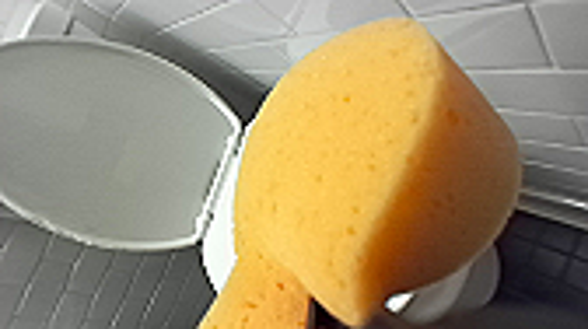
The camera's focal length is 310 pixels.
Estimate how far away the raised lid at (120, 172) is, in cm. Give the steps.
Real span ≈ 37.2 cm
Edge pixels: (120, 47), (120, 246)
Span in pixels = 246 − 47 = 199 px
Depth = focal length × real span ÷ span in pixels = 310 × 37.2 ÷ 199 = 57.9 cm
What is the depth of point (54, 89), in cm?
52.1
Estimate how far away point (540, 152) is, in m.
0.383
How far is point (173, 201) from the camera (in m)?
0.625
